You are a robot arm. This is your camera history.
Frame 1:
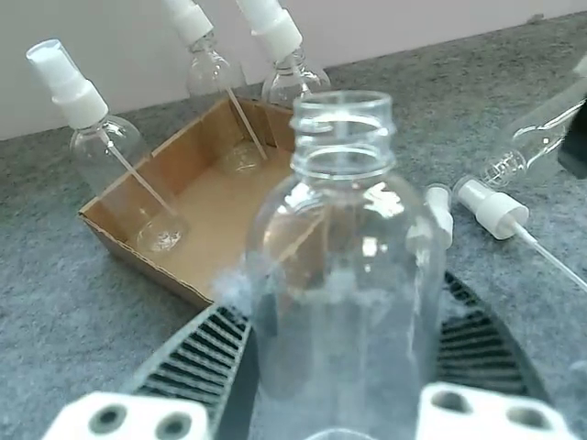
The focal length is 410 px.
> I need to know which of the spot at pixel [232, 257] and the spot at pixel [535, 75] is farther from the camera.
spot at pixel [535, 75]
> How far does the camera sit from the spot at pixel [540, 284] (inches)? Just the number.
8.4
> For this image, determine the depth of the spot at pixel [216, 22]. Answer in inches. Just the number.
15.4
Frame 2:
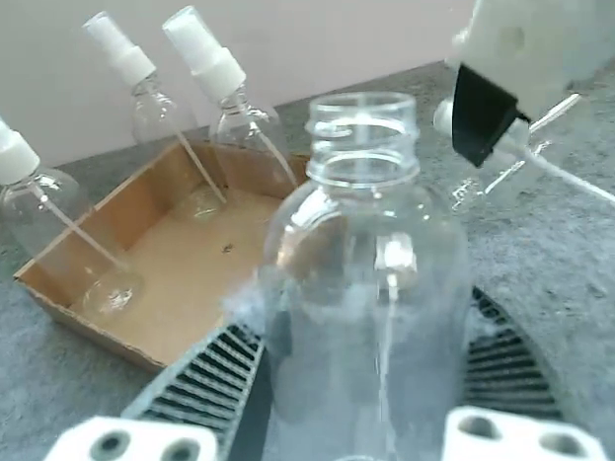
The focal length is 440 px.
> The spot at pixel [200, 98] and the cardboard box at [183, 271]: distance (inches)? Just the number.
7.9
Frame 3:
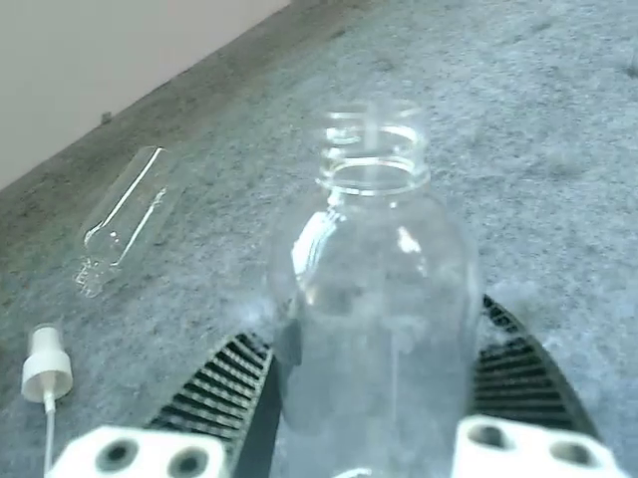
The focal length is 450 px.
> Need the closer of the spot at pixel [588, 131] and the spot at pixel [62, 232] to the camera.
spot at pixel [588, 131]
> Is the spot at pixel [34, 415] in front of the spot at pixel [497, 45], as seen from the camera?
yes
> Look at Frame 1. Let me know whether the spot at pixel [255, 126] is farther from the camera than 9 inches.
yes
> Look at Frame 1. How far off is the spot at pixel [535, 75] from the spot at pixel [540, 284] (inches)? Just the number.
8.4
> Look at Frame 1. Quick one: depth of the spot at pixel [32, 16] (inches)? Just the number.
15.2
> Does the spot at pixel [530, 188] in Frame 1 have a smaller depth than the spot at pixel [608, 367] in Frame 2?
no
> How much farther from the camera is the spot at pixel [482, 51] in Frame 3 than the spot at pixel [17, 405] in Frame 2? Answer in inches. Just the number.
5.0
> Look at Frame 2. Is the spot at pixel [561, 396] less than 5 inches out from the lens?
yes
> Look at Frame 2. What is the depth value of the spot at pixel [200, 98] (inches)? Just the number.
16.7
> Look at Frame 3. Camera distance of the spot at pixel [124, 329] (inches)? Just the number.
10.1
